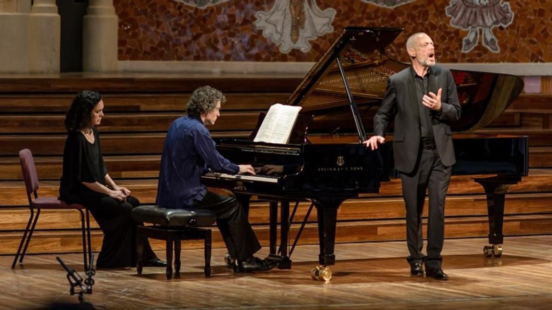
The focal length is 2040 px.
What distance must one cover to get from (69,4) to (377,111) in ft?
31.2

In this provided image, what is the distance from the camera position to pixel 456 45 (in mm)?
21317

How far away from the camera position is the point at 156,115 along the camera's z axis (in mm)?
15855

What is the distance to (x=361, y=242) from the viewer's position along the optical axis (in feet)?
45.8

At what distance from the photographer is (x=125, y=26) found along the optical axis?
20.2 metres

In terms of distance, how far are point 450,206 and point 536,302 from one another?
178 inches

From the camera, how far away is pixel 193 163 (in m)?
11.3

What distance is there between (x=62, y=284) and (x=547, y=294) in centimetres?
257

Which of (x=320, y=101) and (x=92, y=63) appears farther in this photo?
(x=92, y=63)

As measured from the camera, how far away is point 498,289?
10701mm

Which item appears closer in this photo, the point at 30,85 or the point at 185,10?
the point at 30,85

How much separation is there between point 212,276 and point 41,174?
3.00m

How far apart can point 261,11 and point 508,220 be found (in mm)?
6755

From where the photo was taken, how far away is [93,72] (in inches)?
761

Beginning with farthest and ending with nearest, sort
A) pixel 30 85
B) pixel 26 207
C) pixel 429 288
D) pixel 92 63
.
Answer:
1. pixel 92 63
2. pixel 30 85
3. pixel 26 207
4. pixel 429 288

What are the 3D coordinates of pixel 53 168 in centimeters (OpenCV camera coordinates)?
(-153, 9, 1406)

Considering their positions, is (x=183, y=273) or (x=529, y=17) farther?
(x=529, y=17)

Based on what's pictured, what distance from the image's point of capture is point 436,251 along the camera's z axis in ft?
36.9

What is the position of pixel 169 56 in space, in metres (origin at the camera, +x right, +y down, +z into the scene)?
(-1.06, -0.98, 20.40)

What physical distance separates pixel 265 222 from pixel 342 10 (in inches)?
291

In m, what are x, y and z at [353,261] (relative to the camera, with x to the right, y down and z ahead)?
(0.47, 0.65, 12.49)

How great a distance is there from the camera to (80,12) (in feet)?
67.1

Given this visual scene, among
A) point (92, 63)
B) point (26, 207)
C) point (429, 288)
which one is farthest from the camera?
point (92, 63)
